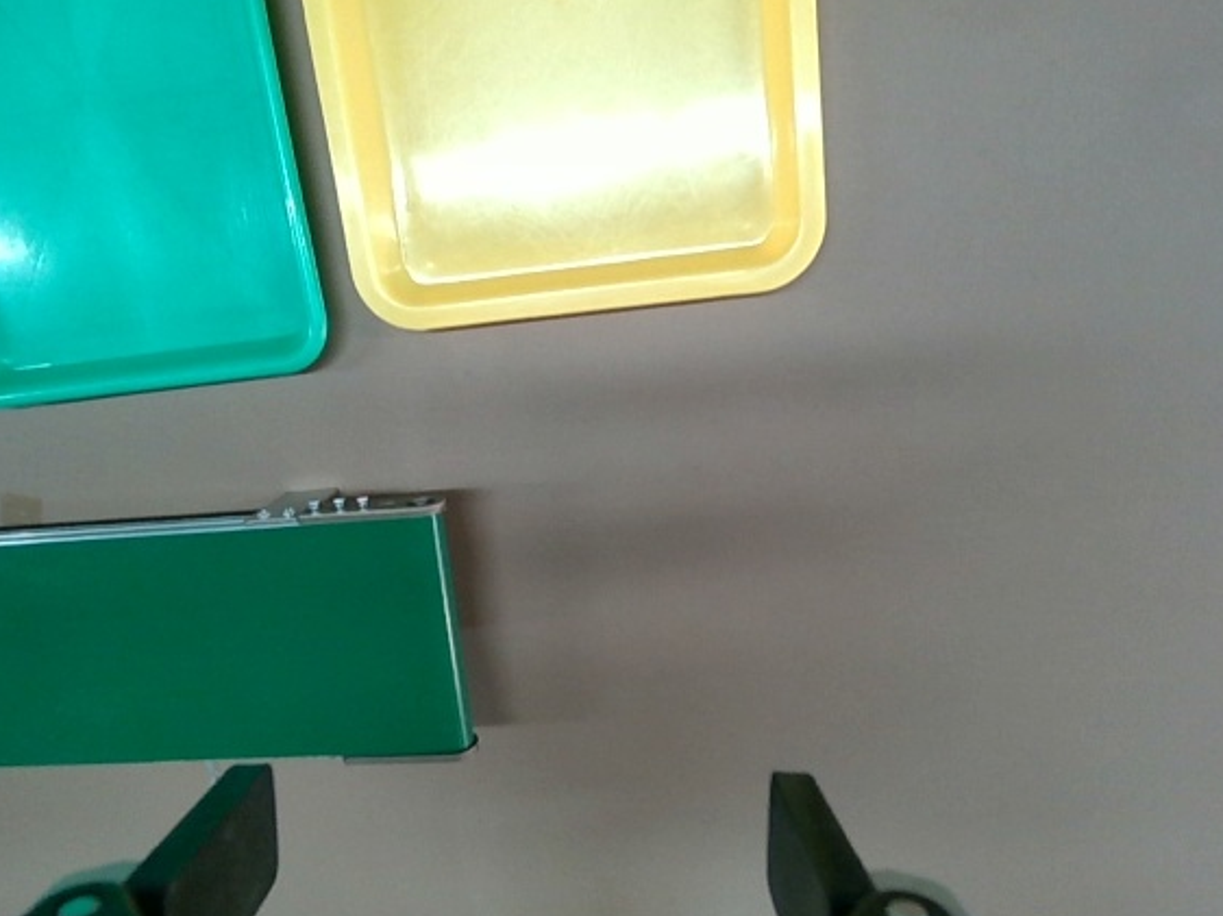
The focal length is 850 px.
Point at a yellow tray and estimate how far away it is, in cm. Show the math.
Pixel: (569, 133)
Edges: (329, 145), (820, 128)
Apparent size = sqrt((820 - 329)**2 + (145 - 128)**2) = 491 px
True size ~ 26.6 cm
Distance = focal length * true size / apparent size = 850 * 26.6 / 491 = 46.0 cm
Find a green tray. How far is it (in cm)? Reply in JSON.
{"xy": [94, 203], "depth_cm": 50.6}
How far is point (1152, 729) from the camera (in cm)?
54.0
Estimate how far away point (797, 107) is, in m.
0.44
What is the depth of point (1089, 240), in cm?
46.7
